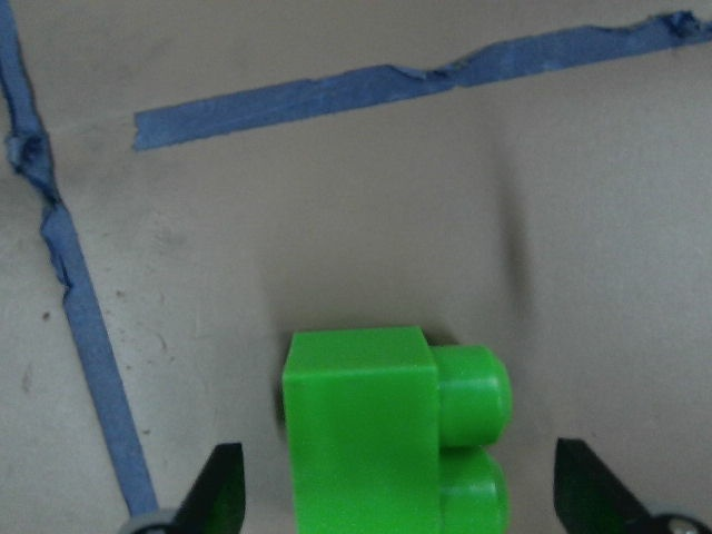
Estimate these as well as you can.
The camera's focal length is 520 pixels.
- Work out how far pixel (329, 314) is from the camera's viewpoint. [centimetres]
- Close to 16 centimetres.
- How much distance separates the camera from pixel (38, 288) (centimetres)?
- Close to 15 centimetres.
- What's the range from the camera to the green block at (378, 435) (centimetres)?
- Depth: 13 centimetres.
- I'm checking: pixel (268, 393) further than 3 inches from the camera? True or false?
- true
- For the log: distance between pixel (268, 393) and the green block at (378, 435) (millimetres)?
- Around 46 millimetres.
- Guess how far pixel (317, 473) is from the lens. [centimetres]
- Depth: 13 centimetres.
